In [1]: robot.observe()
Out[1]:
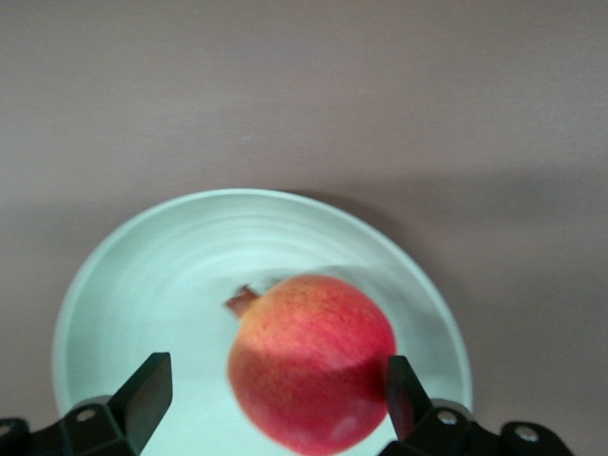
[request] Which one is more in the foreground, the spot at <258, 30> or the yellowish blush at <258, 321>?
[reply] The yellowish blush at <258, 321>.
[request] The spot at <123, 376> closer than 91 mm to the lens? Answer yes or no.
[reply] No.
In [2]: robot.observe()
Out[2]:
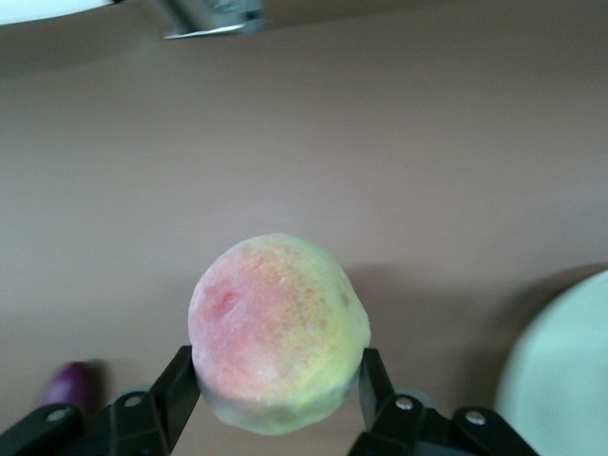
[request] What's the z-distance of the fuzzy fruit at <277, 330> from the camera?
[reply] 126 mm.
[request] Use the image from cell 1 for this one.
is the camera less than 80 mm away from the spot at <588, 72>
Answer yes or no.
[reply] No.
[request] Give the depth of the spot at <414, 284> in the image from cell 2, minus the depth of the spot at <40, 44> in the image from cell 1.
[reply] 67 mm.
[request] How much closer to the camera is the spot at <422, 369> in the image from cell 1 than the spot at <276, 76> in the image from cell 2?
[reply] 108 mm.
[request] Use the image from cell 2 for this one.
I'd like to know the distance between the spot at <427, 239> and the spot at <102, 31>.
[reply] 347 mm.
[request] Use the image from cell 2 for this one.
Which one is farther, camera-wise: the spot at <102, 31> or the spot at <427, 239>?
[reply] The spot at <102, 31>.
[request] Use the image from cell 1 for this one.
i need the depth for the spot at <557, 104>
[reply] 182 mm.
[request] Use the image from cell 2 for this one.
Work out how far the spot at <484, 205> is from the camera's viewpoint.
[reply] 271 mm.
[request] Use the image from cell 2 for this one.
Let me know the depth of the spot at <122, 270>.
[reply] 314 mm.
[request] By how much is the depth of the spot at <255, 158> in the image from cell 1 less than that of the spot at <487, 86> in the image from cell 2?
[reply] 76 mm.
